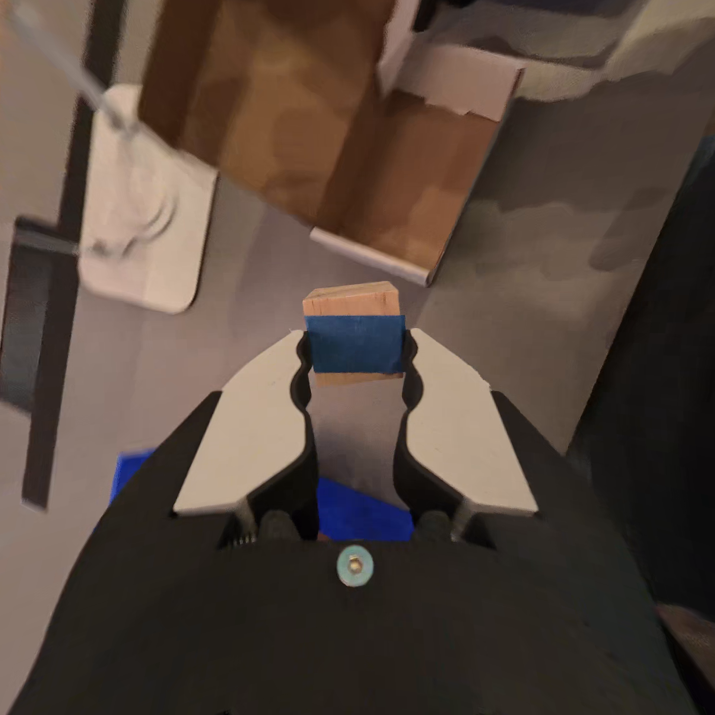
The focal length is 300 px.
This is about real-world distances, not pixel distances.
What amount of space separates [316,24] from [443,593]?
310mm

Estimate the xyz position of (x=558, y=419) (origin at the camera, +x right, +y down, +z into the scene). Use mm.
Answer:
(179, 55, 267)

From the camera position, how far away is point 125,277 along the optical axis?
354 mm

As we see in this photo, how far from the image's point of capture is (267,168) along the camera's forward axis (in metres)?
0.222

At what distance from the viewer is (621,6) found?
0.764 ft

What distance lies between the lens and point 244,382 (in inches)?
3.74

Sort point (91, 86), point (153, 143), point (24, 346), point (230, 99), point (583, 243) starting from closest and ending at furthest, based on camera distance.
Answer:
point (230, 99)
point (583, 243)
point (91, 86)
point (153, 143)
point (24, 346)

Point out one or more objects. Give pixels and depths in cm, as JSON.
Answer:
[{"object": "open mailer box", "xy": [387, 170], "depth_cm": 28.2}, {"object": "dark strip", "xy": [50, 310], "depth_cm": 38.9}, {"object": "wooden cube", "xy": [354, 340], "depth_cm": 12.7}, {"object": "white rounded plate", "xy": [143, 216], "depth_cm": 33.3}]

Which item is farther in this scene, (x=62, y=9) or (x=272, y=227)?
(x=62, y=9)

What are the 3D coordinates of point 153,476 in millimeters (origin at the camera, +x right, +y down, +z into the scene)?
(-46, 27, 67)

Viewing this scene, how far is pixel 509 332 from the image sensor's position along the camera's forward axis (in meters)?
0.270

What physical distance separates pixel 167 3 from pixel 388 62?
143mm

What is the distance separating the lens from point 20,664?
0.472m

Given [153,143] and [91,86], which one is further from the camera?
[153,143]

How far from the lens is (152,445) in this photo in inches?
14.62

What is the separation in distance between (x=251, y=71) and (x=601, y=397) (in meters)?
0.370

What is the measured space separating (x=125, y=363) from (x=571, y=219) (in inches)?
19.54

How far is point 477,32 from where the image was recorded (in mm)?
256
